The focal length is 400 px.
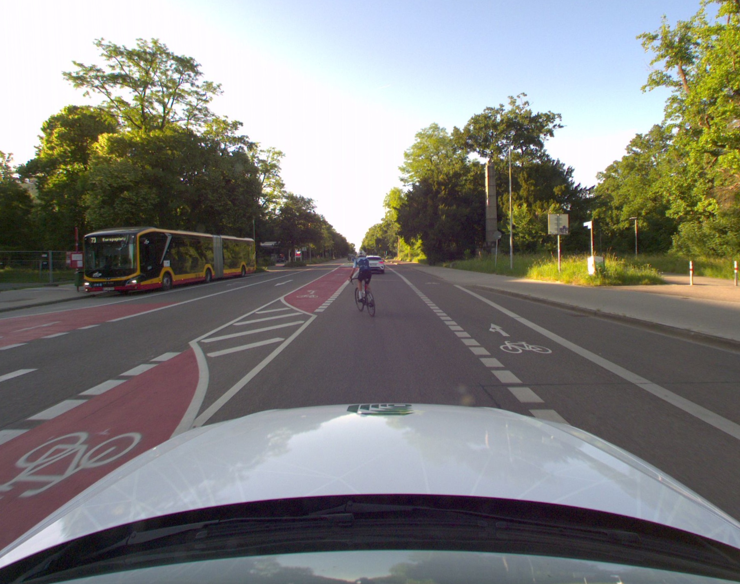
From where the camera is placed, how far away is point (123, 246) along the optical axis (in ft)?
59.2

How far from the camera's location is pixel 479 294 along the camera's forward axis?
51.6 feet

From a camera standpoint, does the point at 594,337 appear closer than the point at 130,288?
Yes

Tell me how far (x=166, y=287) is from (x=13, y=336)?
1267cm

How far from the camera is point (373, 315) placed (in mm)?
10350

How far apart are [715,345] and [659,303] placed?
4.86 m

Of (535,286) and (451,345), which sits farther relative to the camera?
(535,286)

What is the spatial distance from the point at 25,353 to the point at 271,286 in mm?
13489

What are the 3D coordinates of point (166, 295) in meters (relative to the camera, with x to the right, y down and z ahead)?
(-8.99, 0.11, 17.61)

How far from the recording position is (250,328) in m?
8.49

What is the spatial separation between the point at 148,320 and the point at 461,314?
7.99m

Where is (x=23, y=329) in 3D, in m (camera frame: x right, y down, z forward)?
(-8.19, 0.86, 9.55)

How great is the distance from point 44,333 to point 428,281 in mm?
17574

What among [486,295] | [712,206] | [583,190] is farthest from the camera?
[583,190]

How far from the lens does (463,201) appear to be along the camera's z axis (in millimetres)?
48090

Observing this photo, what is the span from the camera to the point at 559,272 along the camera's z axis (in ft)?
64.6

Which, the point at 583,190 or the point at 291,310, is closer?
the point at 291,310

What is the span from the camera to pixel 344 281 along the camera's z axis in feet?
74.6

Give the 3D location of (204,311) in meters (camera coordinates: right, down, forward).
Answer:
(-4.73, 0.52, 11.43)

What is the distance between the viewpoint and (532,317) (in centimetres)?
991

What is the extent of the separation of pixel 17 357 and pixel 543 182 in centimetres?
4568

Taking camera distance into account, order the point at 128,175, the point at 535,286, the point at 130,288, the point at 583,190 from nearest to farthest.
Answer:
1. the point at 535,286
2. the point at 130,288
3. the point at 128,175
4. the point at 583,190

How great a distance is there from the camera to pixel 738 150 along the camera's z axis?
24.8 metres
